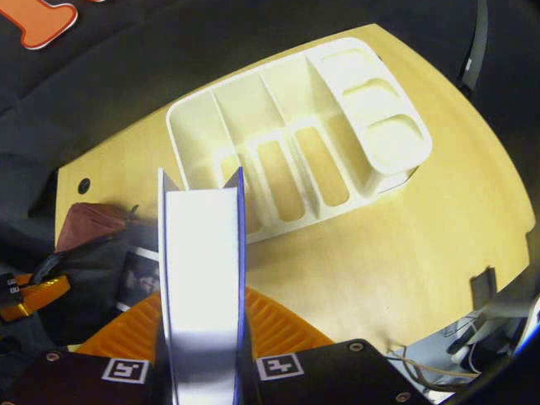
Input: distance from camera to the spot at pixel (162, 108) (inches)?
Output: About 23.9 inches
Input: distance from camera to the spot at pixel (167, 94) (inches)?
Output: About 21.3 inches
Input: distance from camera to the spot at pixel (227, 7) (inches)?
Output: About 13.6 inches
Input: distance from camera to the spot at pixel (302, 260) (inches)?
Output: About 17.4 inches
